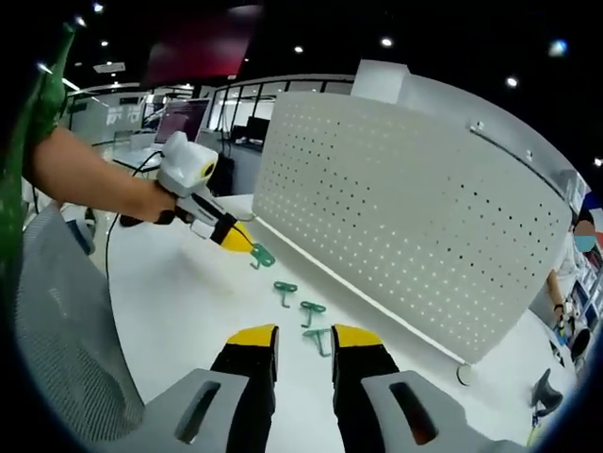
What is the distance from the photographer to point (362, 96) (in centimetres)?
218.9

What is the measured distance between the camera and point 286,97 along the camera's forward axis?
1.369ft

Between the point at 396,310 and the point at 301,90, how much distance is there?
4571mm

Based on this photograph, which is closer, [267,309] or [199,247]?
[267,309]

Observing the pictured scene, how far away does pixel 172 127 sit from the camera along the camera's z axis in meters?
0.65

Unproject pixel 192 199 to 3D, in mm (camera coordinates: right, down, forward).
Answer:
(-157, -48, 245)

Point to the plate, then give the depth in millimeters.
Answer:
(415,217), 297 millimeters

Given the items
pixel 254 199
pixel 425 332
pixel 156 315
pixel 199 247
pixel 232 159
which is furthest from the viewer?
pixel 232 159

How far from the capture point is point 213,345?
21.6 centimetres

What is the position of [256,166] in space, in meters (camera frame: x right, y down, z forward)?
(-0.539, -0.755, 2.116)

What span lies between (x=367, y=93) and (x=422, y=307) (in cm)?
280.6

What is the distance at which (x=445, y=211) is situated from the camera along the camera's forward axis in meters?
0.26

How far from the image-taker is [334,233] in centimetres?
41.2

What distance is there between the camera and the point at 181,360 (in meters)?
0.18

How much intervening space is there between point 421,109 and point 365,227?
272.1 cm

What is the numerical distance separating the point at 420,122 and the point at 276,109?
0.36 meters

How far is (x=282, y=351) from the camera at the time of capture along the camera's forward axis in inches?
9.51

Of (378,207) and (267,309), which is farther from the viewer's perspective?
(378,207)

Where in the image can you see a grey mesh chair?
(57,321)
